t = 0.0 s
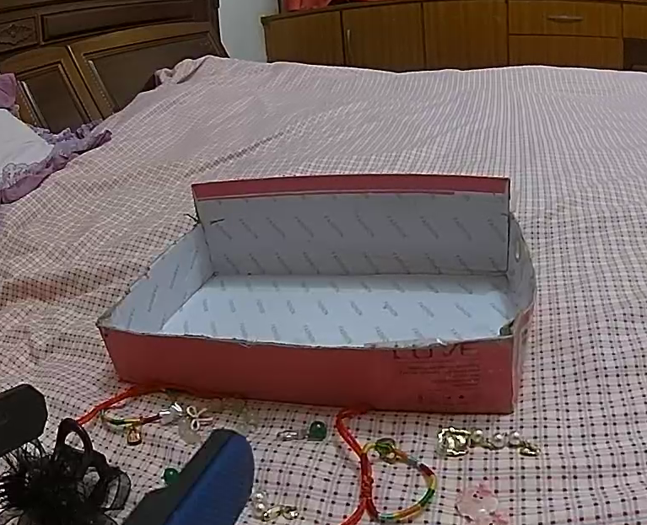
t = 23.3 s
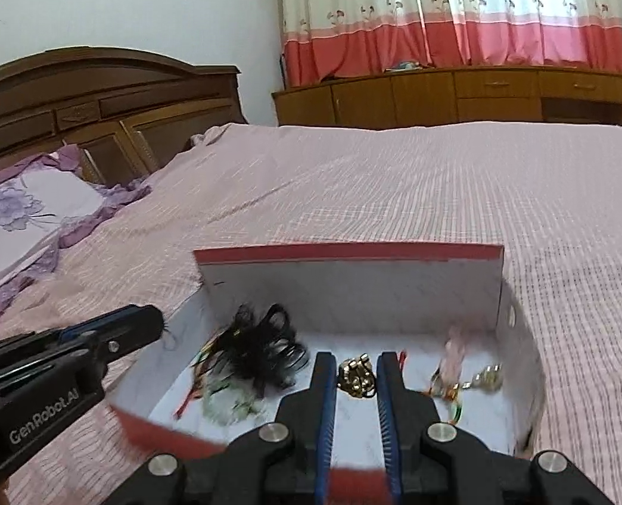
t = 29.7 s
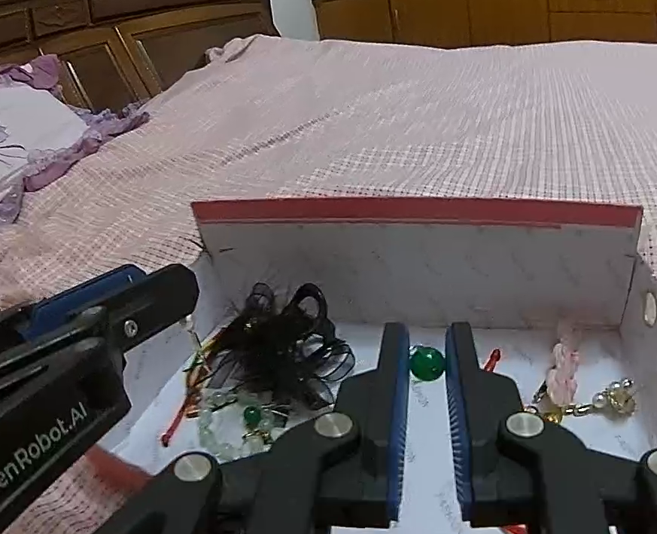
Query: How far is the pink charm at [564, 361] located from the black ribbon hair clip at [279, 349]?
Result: Roughly 14.5 centimeters
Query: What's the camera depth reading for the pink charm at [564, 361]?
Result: Roughly 20.8 centimeters
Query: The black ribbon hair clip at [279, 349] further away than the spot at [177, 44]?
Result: Nope
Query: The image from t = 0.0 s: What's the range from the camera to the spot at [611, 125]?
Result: Roughly 71.2 centimeters
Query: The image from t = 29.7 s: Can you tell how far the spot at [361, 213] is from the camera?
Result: Roughly 25.3 centimeters
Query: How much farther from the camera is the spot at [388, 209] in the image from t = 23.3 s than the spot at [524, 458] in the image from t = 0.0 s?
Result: 30.8 centimeters
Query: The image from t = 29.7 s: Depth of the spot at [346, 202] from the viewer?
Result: Roughly 25.3 centimeters
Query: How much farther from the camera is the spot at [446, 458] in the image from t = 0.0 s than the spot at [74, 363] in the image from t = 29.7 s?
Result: 15.7 centimeters
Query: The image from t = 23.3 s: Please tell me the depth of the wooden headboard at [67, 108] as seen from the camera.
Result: Roughly 91.5 centimeters
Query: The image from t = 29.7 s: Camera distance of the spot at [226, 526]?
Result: Roughly 7.0 centimeters
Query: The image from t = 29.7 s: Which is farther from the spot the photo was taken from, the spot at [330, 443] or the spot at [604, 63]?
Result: The spot at [604, 63]
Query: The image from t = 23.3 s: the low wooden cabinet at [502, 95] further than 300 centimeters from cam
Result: Nope
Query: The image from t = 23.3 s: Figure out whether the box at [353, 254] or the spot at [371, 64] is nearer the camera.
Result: The box at [353, 254]
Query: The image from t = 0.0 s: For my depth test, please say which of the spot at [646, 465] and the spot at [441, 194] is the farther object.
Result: The spot at [441, 194]
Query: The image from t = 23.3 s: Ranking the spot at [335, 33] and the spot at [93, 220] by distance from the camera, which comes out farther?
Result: The spot at [335, 33]
